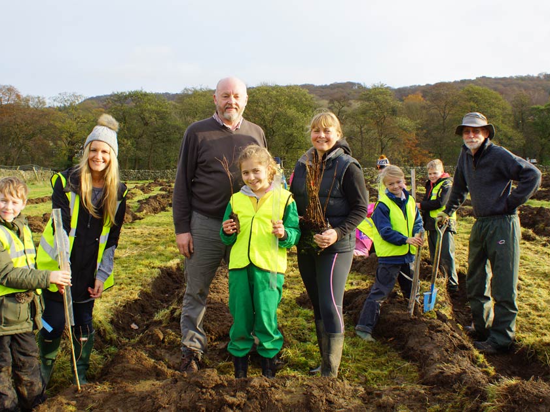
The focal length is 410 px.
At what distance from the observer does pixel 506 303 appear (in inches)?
157

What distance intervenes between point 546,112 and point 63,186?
182ft

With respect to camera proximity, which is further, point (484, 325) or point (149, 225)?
point (149, 225)

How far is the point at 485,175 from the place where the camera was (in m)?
4.10

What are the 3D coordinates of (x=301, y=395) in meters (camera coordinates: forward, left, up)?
(2.45, -0.16, -1.13)

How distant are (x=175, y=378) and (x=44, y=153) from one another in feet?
159

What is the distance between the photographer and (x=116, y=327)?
468 cm

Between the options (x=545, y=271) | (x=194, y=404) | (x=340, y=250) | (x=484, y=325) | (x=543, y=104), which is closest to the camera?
(x=194, y=404)

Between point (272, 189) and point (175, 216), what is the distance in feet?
3.00

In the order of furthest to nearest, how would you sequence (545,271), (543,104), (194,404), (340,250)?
(543,104) > (545,271) > (340,250) > (194,404)

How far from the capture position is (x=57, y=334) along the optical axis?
3.05 metres

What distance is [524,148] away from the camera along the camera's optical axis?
47828 mm

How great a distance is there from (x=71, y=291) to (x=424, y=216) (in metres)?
5.10

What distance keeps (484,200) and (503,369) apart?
1.60m

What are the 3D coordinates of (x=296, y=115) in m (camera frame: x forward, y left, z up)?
(37.69, -2.01, 8.33)

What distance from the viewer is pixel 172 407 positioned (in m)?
2.36

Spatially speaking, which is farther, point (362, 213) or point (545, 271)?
point (545, 271)

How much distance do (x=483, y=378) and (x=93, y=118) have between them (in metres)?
48.9

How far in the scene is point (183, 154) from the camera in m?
3.46

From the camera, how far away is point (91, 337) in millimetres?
3322

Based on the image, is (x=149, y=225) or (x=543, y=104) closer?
(x=149, y=225)

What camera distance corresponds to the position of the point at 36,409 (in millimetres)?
2459

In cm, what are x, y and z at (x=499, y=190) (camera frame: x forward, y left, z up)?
(402, -220, 15)
